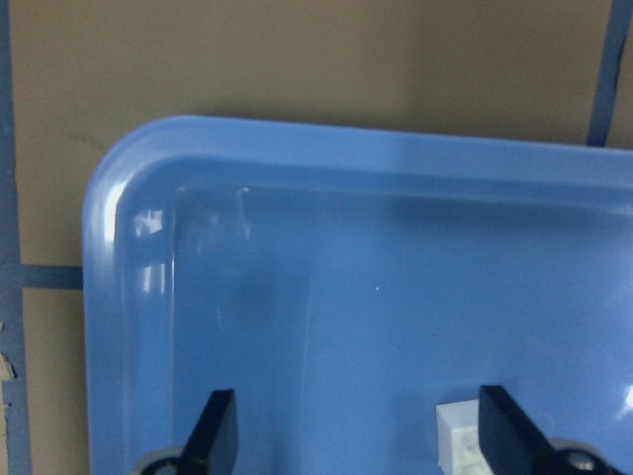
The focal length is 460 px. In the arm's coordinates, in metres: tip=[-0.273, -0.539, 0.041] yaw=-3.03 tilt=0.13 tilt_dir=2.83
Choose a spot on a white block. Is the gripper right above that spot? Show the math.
White block: pixel (458, 439)
Going straight down, the gripper lands at: (336, 352)
Offset right in the picture: about 0.049 m
Offset up in the picture: about -0.035 m
Picture right, in the arm's axes = (cos(yaw), sin(yaw)) = (cos(-3.03), sin(-3.03)) = (-0.994, -0.111)
Picture up, in the arm's axes = (-sin(yaw), cos(yaw)) = (0.111, -0.994)
Move = offset right * picture right + offset up * picture up = 0.049 * (-0.994, -0.111) + (-0.035) * (0.111, -0.994) = (-0.053, 0.029) m
New position = tip + move = (-0.273, -0.539) + (-0.053, 0.029) = (-0.326, -0.510) m
Length of the move = sqrt((-0.053)^2 + 0.029^2) = 0.060 m
Lined up (within 0.02 m)? 0.060 >= 0.02, so no
